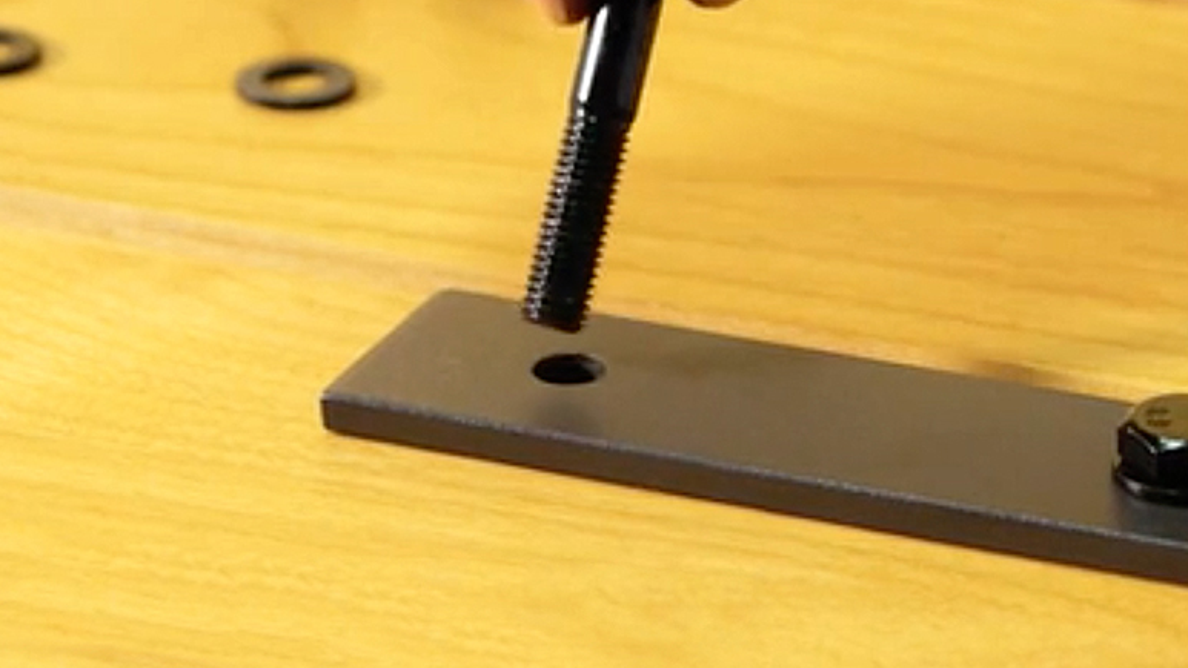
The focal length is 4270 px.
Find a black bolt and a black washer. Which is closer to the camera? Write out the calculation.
Black bolt: at (604, 88), depth: about 52.1 cm
Black washer: at (294, 68), depth: about 61.8 cm
Depths: 52.1 < 61.8
Closer: black bolt
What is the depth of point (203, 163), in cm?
58.4
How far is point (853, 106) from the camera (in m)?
0.61
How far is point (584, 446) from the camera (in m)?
0.50
